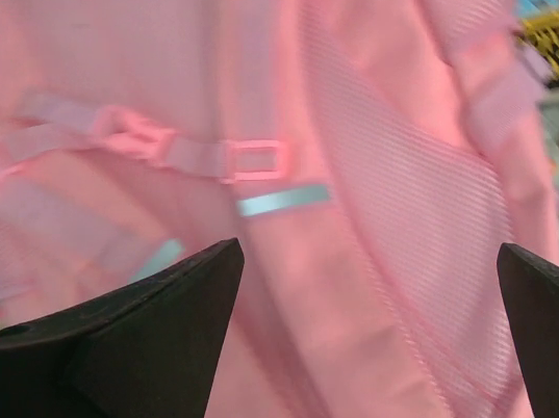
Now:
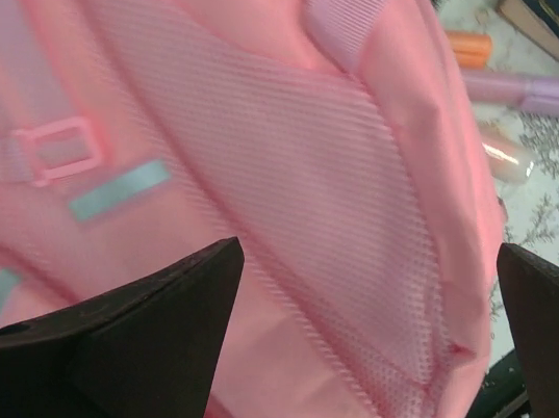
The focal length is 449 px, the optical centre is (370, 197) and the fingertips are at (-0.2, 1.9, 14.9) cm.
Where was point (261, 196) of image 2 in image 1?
[393, 228]
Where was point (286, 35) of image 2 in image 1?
[446, 121]
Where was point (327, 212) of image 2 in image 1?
[440, 251]
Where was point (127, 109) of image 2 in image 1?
[313, 144]
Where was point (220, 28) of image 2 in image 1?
[399, 107]
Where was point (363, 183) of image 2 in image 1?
[475, 234]
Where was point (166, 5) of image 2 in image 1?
[366, 84]
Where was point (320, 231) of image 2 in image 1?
[431, 263]
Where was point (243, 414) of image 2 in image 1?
[334, 398]
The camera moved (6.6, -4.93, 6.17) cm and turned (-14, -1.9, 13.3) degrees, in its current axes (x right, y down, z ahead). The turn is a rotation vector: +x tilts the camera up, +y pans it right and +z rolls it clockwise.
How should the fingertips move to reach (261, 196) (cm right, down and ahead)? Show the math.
Match in image 1: (393, 228)
Lens distortion: small
Corrected for the turn = (393, 228) rotated by (14, 1.9, -13.3) degrees = (402, 110)
Shift in x = 402 − 261 = 141 px
Pixels from centre = 402 − 370 = 32 px
Depth = (focal length × move right − pixels from centre × move ahead) / shift = (449 × 6.6 − 32 × 6.17) / 141 = (2963.4 − 197.44) / 141 = 2765.96 / 141 = 19.6 cm
Right of the camera = (x − centre x) × depth / focal length = (261 − 370) × 19.6 / 449 = -4.8 cm
Down from the camera = (y − centre y) × depth / focal length = (196 − 197) × 19.6 / 449 = 0.0 cm
Offset = (right, down, depth) − fingertips = (-4.8, 0.0, 19.6) − (-0.2, 1.9, 14.9) = (-4.6, -1.9, 4.7) cm
Would the fingertips close on that exact spot? no
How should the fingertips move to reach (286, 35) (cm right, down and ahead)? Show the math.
Match in image 1: (446, 121)
Lens distortion: small
Corrected for the turn = (446, 121) rotated by (14, 1.9, -13.3) degrees = (433, -18)
Shift in x = 433 − 286 = 147 px
Pixels from centre = 433 − 370 = 63 px
Depth = (focal length × move right − pixels from centre × move ahead) / shift = (449 × 6.6 − 63 × 6.17) / 147 = (2963.4 − 388.71) / 147 = 2574.69 / 147 = 17.5 cm
Right of the camera = (x − centre x) × depth / focal length = (286 − 370) × 17.5 / 449 = -3.3 cm
Down from the camera = (y − centre y) × depth / focal length = (35 − 197) × 17.5 / 449 = -6.3 cm
Offset = (right, down, depth) − fingertips = (-3.3, -6.3, 17.5) − (-0.2, 1.9, 14.9) = (-3.1, -8.2, 2.6) cm
Would the fingertips close on that exact spot? no
